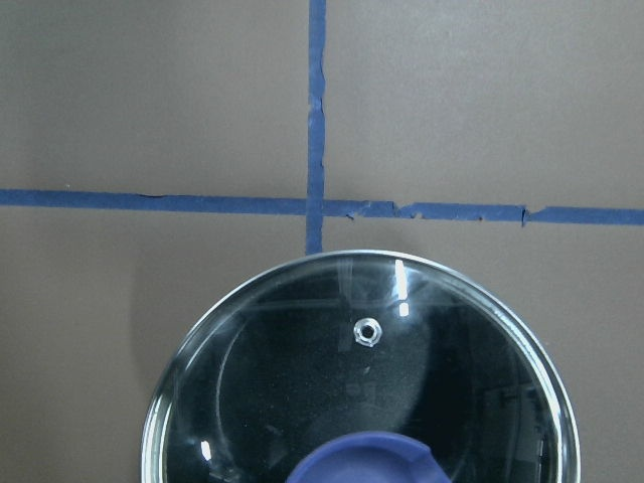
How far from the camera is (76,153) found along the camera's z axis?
278 millimetres

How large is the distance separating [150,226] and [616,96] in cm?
29.3

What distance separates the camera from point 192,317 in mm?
276

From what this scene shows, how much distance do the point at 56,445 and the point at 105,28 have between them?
0.249 metres

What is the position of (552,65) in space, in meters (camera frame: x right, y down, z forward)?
(0.140, -0.109, 0.285)

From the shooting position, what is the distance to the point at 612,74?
0.285 metres

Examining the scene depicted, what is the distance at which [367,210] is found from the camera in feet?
0.920

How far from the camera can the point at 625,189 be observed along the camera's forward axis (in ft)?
0.930

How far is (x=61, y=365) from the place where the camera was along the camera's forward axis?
0.900 feet

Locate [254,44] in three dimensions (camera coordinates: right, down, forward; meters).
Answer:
(-0.041, -0.120, 0.282)

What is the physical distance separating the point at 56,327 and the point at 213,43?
19.3 cm

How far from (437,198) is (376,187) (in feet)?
0.121

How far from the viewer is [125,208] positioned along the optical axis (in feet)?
0.911

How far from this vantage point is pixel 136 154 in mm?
279

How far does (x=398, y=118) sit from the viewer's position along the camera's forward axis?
0.282m

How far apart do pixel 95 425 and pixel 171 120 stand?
7.29 inches

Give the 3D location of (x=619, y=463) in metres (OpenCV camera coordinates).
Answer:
(0.178, 0.132, 0.279)

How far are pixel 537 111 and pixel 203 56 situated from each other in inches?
8.05
